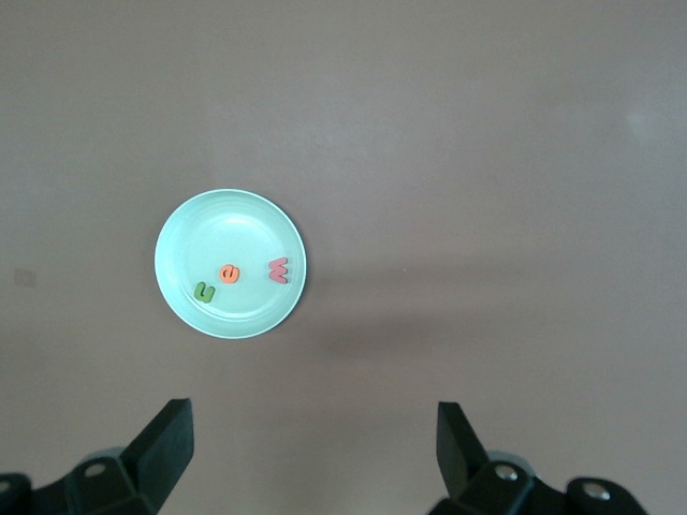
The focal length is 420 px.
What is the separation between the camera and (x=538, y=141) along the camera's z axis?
53.8 centimetres

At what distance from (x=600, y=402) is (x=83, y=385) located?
2.437 feet

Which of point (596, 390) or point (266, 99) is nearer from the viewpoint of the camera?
point (266, 99)

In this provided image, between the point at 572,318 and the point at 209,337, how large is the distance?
505 mm

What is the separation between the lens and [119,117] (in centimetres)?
54.1

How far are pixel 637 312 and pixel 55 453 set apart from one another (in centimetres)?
86.2

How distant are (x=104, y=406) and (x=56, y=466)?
4.93 inches

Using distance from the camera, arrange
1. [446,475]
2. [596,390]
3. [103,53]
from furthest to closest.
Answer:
1. [596,390]
2. [103,53]
3. [446,475]

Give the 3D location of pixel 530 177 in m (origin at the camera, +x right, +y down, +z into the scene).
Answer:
(0.243, -0.108, 0.545)

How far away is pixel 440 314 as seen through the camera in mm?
572

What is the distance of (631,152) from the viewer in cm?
53.8

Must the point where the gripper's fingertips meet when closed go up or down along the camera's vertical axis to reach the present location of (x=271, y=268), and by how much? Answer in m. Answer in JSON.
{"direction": "up", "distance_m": 0.047}

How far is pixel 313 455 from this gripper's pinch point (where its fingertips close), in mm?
497

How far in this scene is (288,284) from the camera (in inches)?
22.05

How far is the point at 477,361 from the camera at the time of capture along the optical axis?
22.82 inches

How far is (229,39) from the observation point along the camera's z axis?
526 millimetres

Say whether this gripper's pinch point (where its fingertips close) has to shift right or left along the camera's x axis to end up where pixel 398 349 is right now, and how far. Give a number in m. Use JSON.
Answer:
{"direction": "right", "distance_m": 0.084}

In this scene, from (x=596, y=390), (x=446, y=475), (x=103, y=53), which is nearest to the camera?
(x=446, y=475)

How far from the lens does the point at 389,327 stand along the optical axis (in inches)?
22.66

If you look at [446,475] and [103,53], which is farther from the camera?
[103,53]

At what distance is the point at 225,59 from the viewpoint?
52.9cm

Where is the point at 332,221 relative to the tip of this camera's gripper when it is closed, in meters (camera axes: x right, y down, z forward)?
(-0.008, -0.110, 0.393)

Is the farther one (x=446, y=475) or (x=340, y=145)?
(x=340, y=145)

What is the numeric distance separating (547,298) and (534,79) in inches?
11.37

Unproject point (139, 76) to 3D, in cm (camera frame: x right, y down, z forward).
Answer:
(-26.9, -23.7, 53.4)

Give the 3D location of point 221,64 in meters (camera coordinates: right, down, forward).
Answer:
(-0.160, -0.250, 0.530)

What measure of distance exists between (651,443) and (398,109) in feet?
1.93
